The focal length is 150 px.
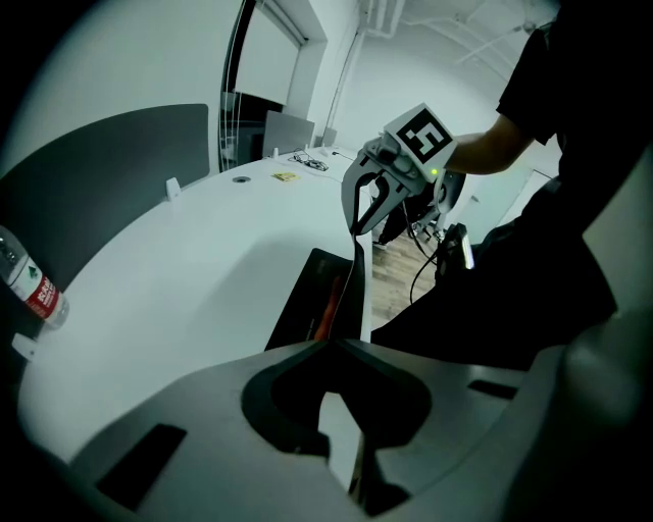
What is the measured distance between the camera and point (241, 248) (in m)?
0.269

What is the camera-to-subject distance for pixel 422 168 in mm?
156

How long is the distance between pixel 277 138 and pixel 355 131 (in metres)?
2.027

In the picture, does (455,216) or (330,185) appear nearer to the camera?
(330,185)

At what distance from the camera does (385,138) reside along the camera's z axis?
0.520 ft

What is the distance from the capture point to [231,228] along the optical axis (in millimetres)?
296

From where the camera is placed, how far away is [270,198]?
42.2 centimetres

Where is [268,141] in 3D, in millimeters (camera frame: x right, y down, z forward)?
(-311, -629, 642)

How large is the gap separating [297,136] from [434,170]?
1.155m

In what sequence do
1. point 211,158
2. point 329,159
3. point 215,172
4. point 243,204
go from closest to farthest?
point 243,204 < point 211,158 < point 215,172 < point 329,159

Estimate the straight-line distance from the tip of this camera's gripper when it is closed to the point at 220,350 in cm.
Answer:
15.9

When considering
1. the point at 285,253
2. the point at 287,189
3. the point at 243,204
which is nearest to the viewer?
the point at 285,253

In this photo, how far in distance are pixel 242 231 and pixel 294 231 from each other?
0.375 ft

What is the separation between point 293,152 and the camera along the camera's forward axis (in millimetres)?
973

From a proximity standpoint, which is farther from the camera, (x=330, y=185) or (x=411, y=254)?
(x=411, y=254)

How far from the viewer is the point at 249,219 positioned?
332mm

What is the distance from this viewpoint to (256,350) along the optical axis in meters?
0.168

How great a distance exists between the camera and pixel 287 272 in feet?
0.859

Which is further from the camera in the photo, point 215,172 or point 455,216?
point 455,216

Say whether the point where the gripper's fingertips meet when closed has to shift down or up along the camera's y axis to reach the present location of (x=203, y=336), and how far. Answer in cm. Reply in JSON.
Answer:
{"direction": "down", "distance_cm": 4.3}

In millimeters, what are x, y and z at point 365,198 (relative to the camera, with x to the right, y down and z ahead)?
(159, -279, 626)

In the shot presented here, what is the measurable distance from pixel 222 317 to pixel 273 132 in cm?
90.1

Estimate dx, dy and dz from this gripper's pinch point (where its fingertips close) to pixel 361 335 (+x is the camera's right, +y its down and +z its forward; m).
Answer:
(0.041, 0.058, 0.106)

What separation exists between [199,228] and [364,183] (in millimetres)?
343

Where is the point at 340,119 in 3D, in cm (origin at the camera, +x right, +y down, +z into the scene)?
(17.5, -223.3, 188.0)

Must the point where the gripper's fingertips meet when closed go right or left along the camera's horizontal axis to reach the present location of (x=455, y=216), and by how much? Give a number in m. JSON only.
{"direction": "right", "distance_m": 2.636}

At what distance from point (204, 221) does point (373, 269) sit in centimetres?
144.0
